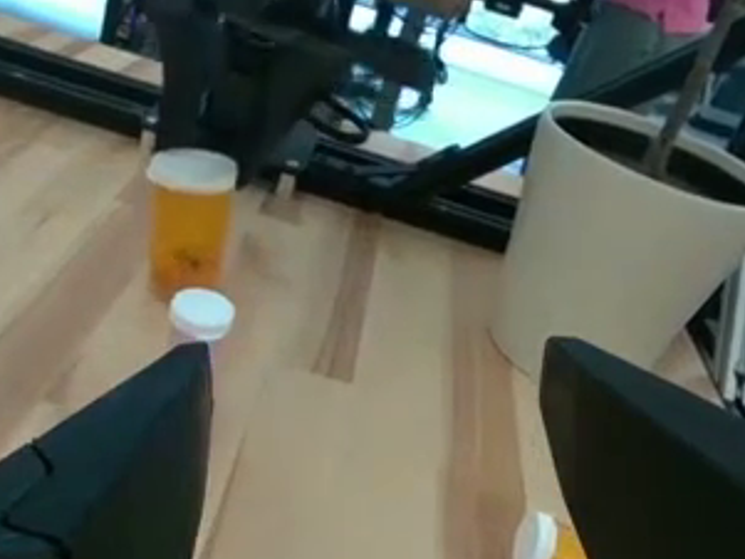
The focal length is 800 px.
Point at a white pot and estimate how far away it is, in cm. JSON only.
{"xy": [627, 246], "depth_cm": 40.8}
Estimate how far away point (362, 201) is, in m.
0.605
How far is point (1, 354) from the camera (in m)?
0.365
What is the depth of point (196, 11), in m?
0.378
